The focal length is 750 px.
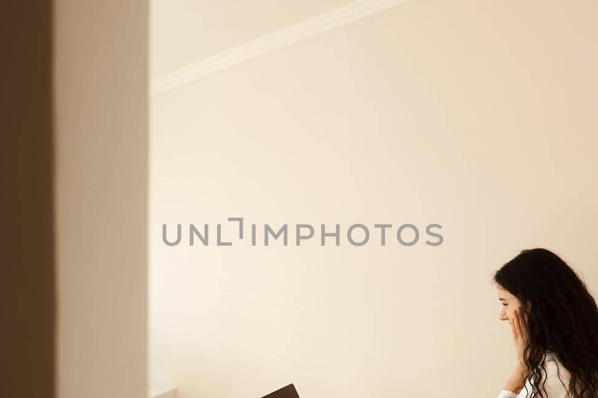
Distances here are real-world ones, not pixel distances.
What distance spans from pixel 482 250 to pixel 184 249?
125 cm

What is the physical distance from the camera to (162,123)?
3.26 metres

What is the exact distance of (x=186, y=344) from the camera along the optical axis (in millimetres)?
3187

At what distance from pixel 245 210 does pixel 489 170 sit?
3.26ft

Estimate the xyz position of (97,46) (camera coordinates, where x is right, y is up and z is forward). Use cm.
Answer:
(-17, 13, 63)

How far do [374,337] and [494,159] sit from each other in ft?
2.69

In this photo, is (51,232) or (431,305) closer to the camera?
(51,232)

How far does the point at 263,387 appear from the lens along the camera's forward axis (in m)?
3.07

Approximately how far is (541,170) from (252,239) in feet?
3.84

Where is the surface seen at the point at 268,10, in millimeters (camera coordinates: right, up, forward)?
(-113, 697, 2813)

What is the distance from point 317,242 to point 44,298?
2.45 meters

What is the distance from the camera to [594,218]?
2652 mm

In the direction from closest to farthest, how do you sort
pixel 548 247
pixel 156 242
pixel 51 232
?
pixel 51 232 → pixel 548 247 → pixel 156 242

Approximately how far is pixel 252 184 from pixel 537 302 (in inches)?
52.0

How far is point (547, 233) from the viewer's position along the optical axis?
8.87ft

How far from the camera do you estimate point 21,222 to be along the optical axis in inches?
22.8

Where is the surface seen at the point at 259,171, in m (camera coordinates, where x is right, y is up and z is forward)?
(-0.16, 0.11, 3.09)

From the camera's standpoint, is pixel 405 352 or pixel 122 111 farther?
pixel 405 352

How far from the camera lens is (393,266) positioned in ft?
9.51

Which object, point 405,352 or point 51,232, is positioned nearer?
point 51,232

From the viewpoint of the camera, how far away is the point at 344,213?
9.75 ft

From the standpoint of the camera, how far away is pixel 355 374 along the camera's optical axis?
9.62 feet

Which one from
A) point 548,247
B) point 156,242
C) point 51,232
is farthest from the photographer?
point 156,242
